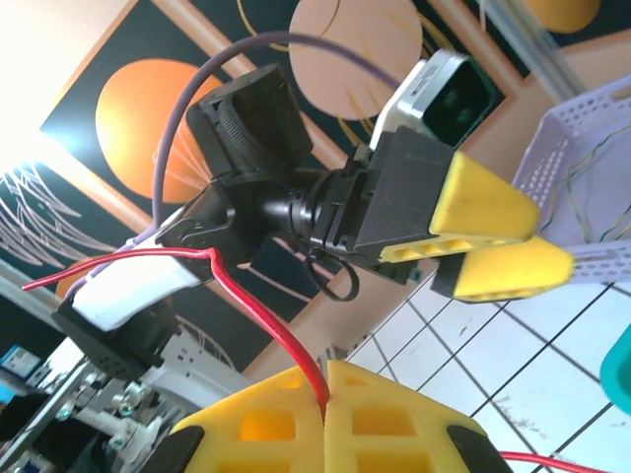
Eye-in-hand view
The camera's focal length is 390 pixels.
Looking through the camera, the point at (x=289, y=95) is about 10 in away.
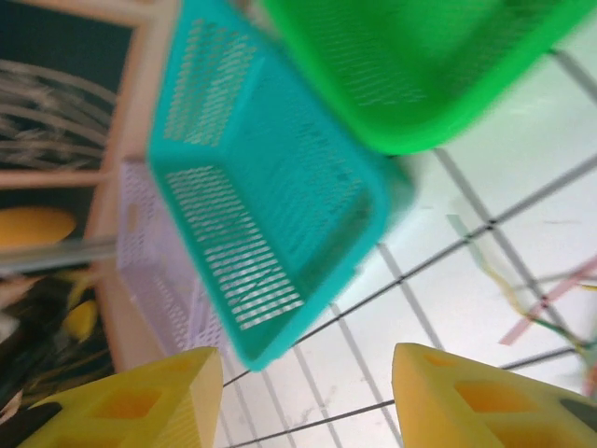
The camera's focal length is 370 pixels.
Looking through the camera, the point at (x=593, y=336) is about 10 in away.
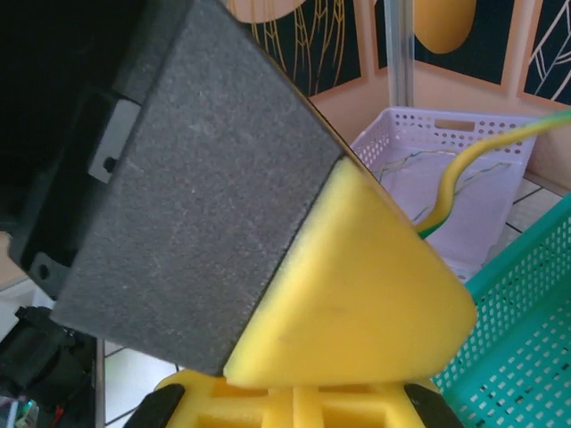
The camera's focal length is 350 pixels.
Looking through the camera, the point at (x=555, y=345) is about 15 in away.
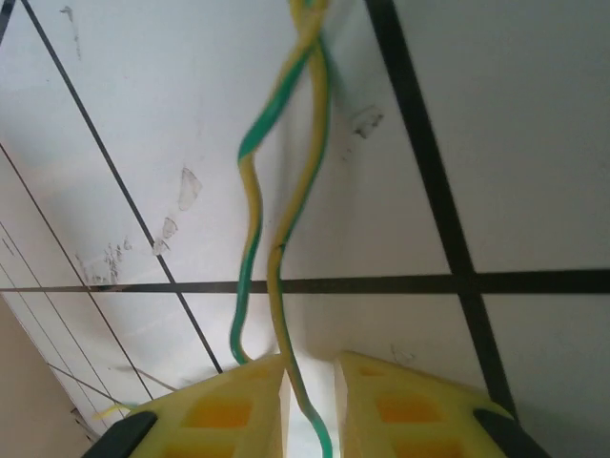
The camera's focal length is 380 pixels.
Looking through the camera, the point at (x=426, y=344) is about 3 in away.
